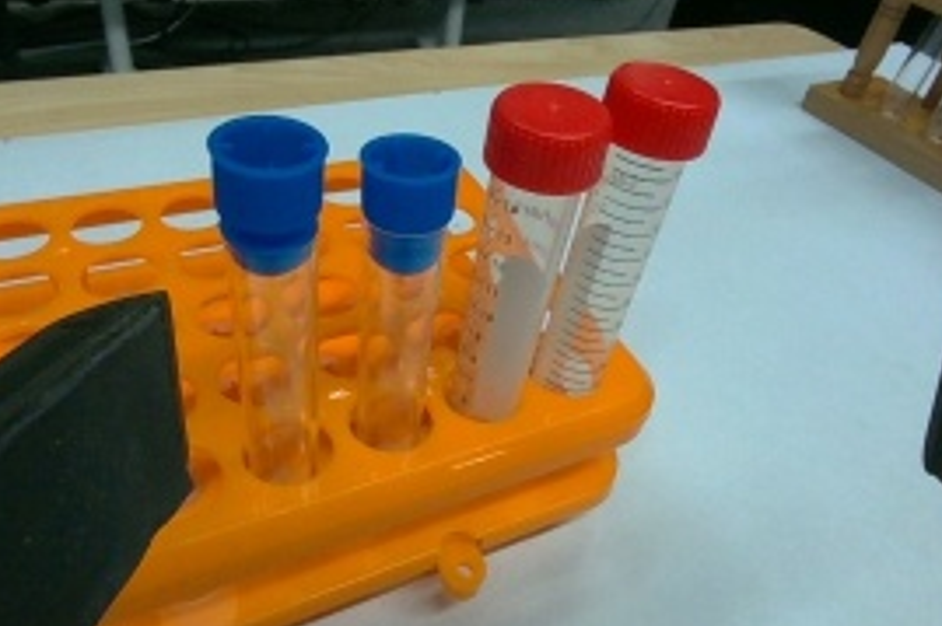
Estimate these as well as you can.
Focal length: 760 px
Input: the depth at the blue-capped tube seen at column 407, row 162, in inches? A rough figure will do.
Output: 5 in
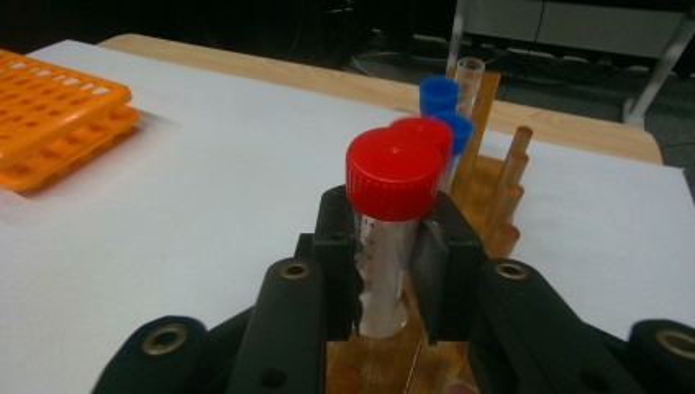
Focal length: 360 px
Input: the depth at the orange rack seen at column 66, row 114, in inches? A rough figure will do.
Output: 12 in
